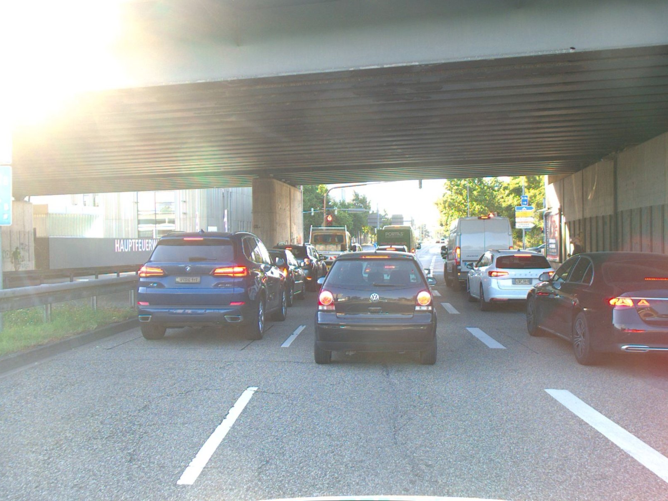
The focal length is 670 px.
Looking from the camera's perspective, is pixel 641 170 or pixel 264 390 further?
pixel 641 170

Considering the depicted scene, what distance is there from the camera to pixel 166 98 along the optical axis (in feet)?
54.7

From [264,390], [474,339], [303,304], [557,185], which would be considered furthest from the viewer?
[557,185]

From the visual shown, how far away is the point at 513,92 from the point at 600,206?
1294cm

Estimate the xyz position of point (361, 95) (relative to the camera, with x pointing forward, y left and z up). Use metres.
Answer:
(16.64, -0.68, 3.64)

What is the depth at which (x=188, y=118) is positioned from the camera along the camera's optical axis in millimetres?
19540

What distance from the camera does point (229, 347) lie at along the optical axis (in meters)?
10.3

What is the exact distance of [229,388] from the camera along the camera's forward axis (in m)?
7.35

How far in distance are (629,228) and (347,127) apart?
35.3ft

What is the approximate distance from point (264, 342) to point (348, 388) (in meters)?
3.61

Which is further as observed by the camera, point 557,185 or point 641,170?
point 557,185

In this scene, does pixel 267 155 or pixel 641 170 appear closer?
pixel 641 170

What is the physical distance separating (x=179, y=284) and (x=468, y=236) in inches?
582

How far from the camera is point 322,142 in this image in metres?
24.3

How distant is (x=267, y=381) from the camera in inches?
304

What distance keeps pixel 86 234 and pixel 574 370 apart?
5340 centimetres

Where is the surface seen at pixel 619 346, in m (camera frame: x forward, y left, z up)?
(8.12, -3.48, -1.11)

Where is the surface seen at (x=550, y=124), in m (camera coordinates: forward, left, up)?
(21.13, -6.86, 3.80)

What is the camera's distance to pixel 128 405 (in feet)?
21.9

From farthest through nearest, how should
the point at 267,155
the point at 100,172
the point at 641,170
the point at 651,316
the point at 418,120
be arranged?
the point at 100,172 → the point at 267,155 → the point at 641,170 → the point at 418,120 → the point at 651,316

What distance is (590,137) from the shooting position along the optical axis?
23.9 metres

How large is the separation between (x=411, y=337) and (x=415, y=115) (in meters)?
11.8

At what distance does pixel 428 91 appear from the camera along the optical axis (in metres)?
16.3
